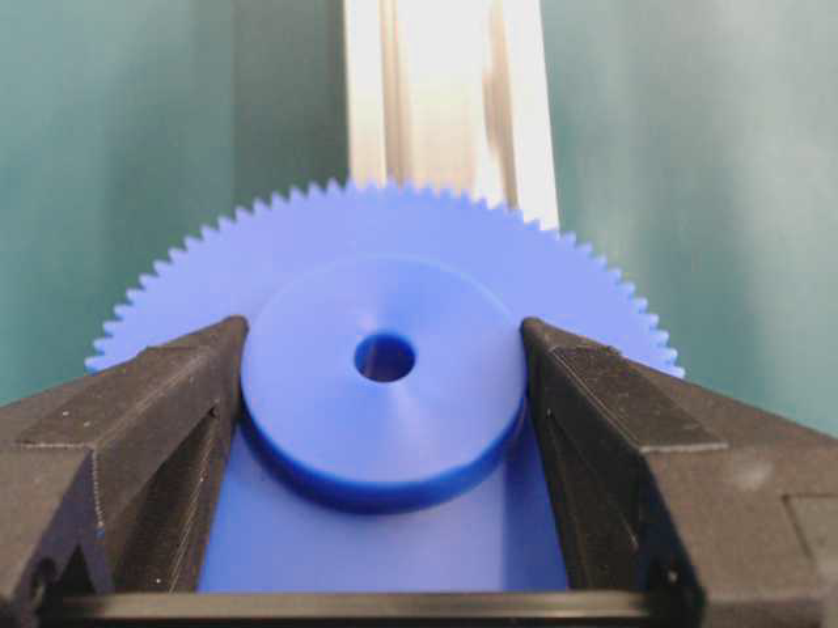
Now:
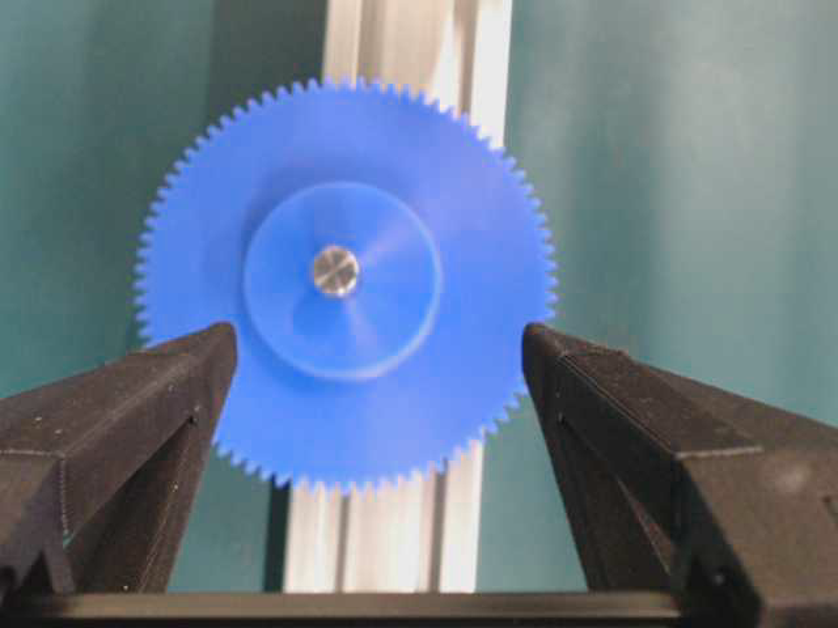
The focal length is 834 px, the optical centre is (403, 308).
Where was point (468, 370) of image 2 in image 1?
hidden
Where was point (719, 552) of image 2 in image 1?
on the gripper
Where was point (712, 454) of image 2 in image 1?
on the gripper
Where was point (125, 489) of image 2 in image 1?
on the gripper
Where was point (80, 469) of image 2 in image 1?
on the gripper
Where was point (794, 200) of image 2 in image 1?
out of view
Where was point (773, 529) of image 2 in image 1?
on the gripper
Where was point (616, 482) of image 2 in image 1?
on the gripper
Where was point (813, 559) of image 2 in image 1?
on the gripper
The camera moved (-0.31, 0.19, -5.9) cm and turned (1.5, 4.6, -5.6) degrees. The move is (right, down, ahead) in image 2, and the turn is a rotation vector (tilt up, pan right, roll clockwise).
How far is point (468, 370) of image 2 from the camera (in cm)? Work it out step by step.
In image 1: hidden, so can't triangulate
Depth ≈ 22.8 cm
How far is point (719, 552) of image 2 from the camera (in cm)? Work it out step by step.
In image 1: it moves with the camera, so can't triangulate
Depth ≈ 8.8 cm
